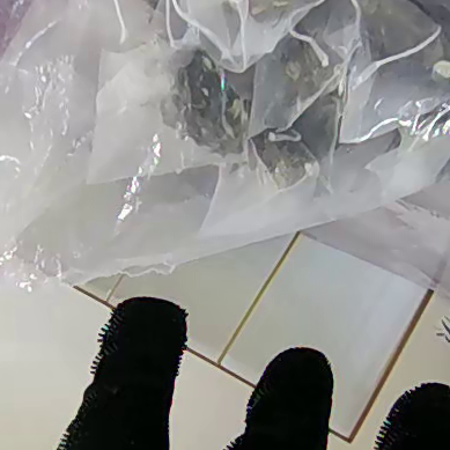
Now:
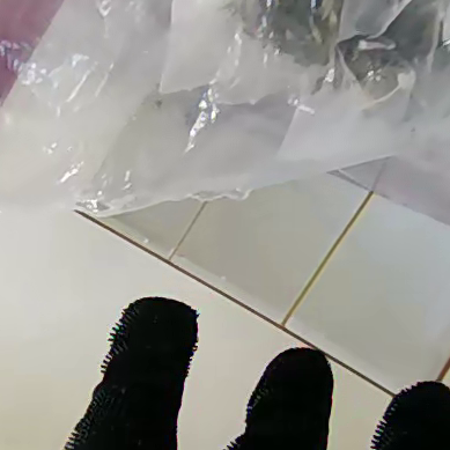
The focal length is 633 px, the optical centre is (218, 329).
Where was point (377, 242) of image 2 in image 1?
[305, 280]
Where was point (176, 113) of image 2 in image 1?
[103, 198]
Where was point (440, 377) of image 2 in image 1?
[368, 408]
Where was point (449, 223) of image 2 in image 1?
[371, 262]
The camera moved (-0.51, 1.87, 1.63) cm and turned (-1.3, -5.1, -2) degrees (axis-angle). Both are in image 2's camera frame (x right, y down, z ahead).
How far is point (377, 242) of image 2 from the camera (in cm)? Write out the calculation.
Match in image 1: (305, 280)
Lens distortion: small
Corrected for the turn = (305, 280) rotated by (1.3, 5.1, 2) degrees = (365, 269)
Disparity in y = 269 - 242 = 27 px
Pixels from centre = 269 - 329 = -60 px
Depth = (focal length * move down - pixels from centre * move ahead) / disparity = (633 * 1.87 - (-60) * 1.63) / 27 = (1183.71 - (-97.8)) / 27 = 1281.51 / 27 = 47.5 cm
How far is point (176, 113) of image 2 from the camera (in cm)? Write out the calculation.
Match in image 1: (103, 198)
Lens distortion: small
Corrected for the turn = (103, 198) rotated by (1.3, 5.1, 2) degrees = (165, 182)
Disparity in y = 182 - 113 = 69 px
Pixels from centre = 182 - 329 = -147 px
Depth = (focal length * move down - pixels from centre * move ahead) / disparity = (633 * 1.87 - (-147) * 1.63) / 69 = (1183.71 - (-239.61)) / 69 = 1423.32 / 69 = 20.6 cm
